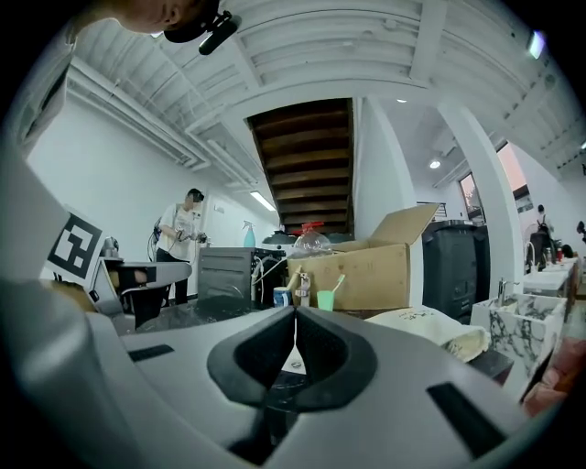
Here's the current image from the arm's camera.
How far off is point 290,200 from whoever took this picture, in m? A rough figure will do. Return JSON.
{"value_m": 2.3}
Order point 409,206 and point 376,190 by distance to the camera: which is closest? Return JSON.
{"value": "point 409,206"}
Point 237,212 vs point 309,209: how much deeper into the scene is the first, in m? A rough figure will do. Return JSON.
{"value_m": 0.9}
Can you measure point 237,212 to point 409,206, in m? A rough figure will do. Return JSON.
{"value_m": 3.3}
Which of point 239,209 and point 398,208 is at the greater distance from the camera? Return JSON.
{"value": "point 239,209"}
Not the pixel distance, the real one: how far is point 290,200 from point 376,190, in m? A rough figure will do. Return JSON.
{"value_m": 1.4}
